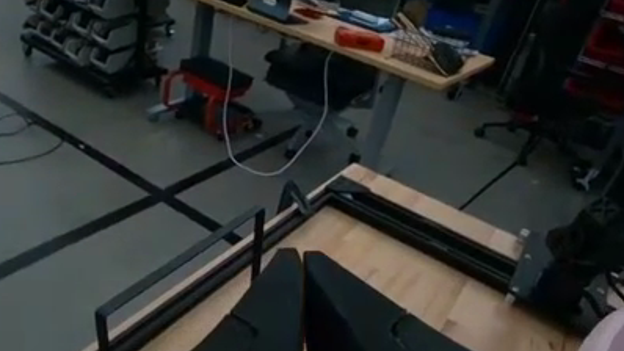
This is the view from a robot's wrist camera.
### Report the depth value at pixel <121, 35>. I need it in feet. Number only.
10.5

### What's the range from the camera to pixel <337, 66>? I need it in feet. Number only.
9.1

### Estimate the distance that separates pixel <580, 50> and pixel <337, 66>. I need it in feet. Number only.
5.5

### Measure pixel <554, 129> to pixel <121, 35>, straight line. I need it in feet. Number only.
9.9

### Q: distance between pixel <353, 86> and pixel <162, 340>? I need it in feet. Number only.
8.0

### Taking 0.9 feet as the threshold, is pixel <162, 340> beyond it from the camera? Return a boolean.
true

